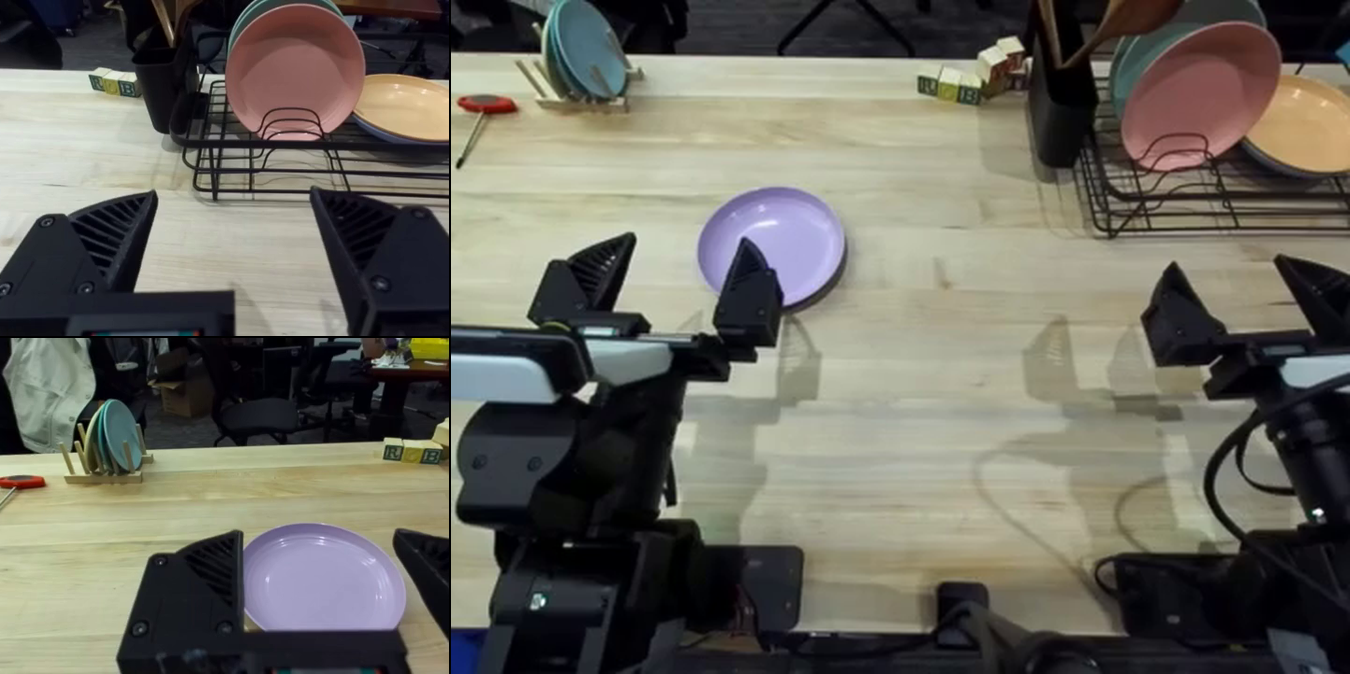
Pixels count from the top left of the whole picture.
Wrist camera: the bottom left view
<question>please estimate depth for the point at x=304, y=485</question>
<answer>53.7 centimetres.</answer>
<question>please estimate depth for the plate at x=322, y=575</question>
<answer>37.9 centimetres.</answer>
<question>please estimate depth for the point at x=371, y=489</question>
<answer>52.0 centimetres.</answer>
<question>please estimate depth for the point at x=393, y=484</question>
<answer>52.6 centimetres.</answer>
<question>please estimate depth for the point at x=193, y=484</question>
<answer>56.4 centimetres.</answer>
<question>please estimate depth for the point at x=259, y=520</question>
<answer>47.3 centimetres.</answer>
